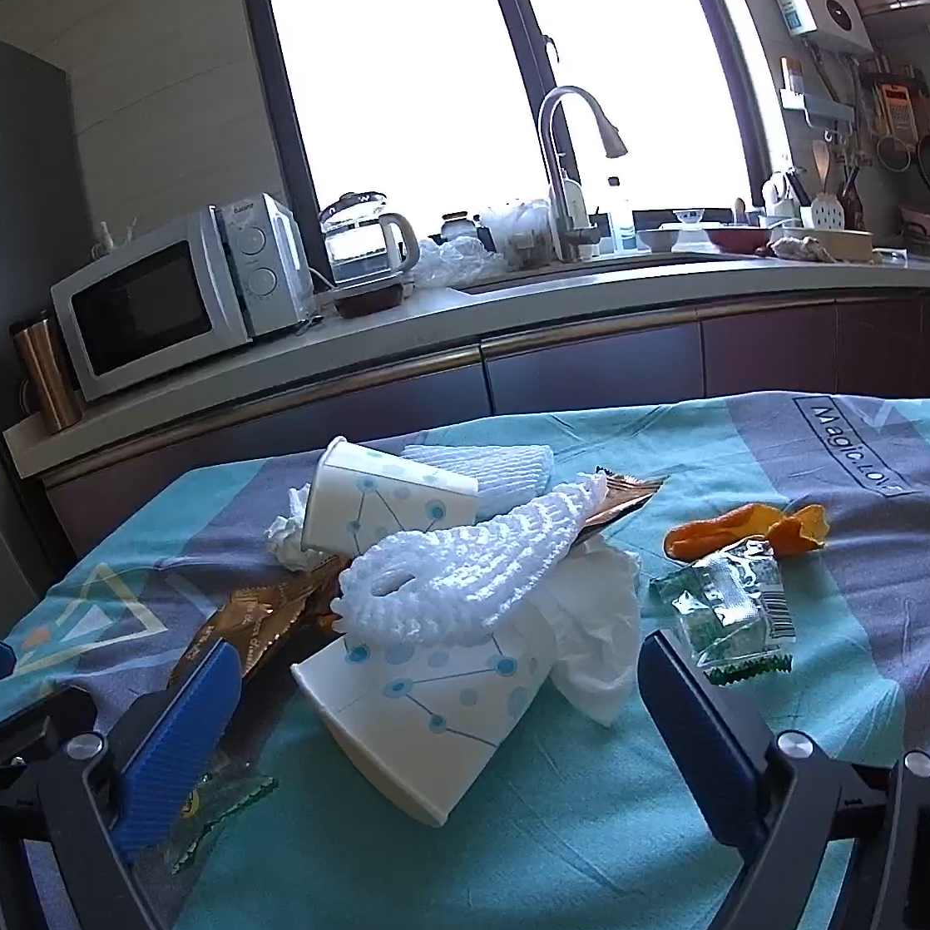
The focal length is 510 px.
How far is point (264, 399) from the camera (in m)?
0.642
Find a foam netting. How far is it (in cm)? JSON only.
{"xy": [457, 582], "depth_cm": 17.0}
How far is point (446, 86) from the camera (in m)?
1.000
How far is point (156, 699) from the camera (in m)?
0.083
